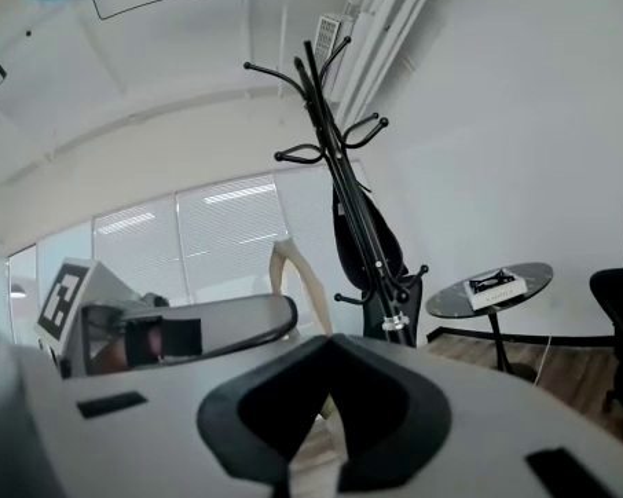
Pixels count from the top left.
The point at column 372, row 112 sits 2.23 metres from the camera.
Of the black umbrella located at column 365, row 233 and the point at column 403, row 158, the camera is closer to the black umbrella located at column 365, row 233.
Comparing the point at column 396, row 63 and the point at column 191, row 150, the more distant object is the point at column 191, row 150.
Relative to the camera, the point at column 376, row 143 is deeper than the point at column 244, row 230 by 0.36 metres.
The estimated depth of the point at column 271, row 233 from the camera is 2.03 metres.
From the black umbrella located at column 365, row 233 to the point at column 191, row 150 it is 2.46 metres.
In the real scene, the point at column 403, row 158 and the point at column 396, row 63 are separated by 1.05 metres, point to point.
